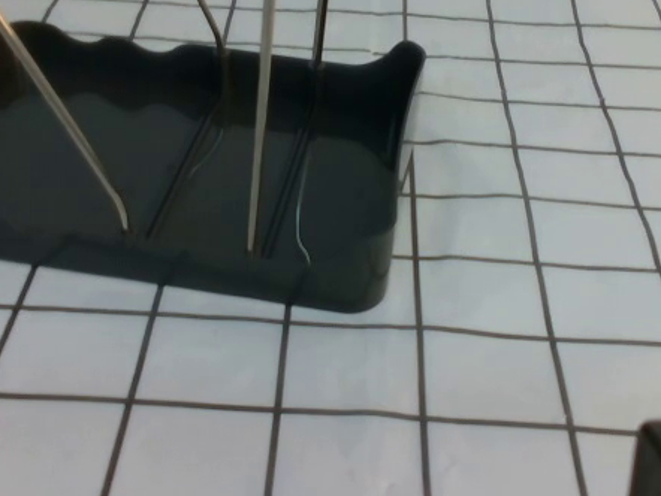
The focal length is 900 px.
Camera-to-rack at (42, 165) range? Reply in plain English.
The camera is 0.399 meters from the rack at (42, 165).
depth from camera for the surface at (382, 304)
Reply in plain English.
The surface at (382, 304) sits about 0.345 meters away.
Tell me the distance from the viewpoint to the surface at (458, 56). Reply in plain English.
Close to 0.485 meters.
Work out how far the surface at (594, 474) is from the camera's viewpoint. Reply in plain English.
Roughly 0.294 meters.
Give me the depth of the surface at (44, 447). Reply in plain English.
The surface at (44, 447) sits about 0.292 meters away.
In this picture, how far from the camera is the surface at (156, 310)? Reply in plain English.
0.338 meters, roughly.
